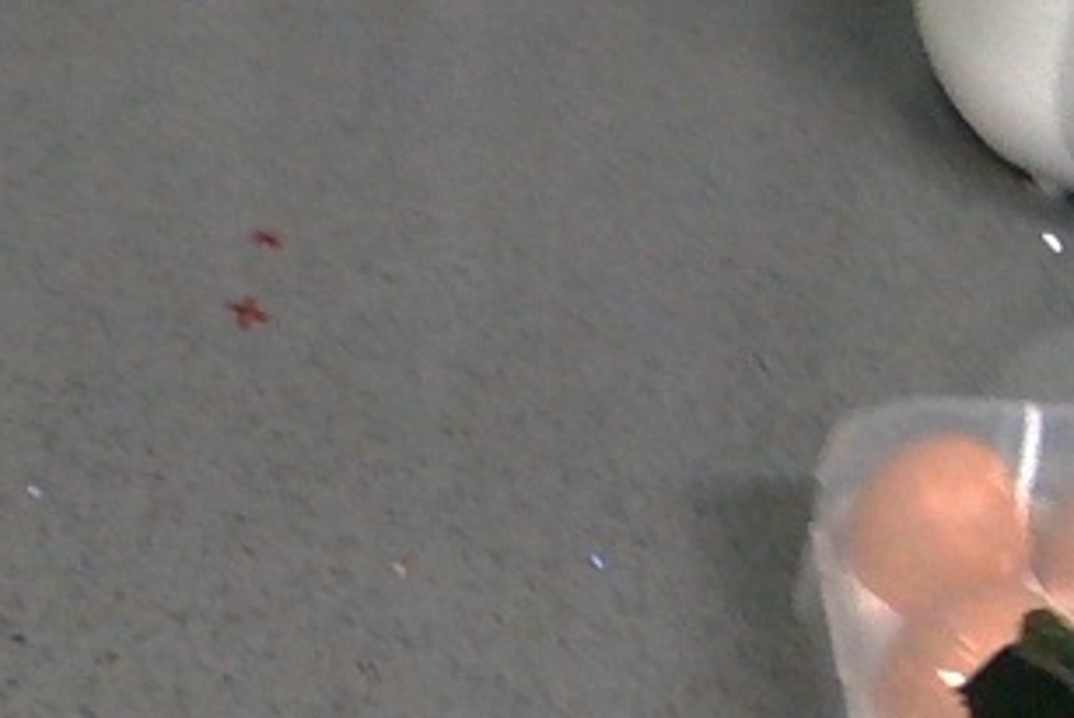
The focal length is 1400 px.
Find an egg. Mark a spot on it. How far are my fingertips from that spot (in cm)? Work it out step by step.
Where the fingertips would meet: at (463, 661), depth ≈ 10.2 cm
Egg: at (939, 523), depth ≈ 30.8 cm
Forward = object depth - fingertip depth = 30.8 - 10.2 = 20.6 cm
Right of the fingertips ≈ 12.4 cm
Down from the fingertips ≈ 1.3 cm
Distance = √(forward² + right² + down²) = √(20.6² + 12.4² + 1.3²) = 24.1 cm
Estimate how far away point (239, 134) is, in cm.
58.2
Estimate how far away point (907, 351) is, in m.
0.459
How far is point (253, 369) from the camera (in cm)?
44.5
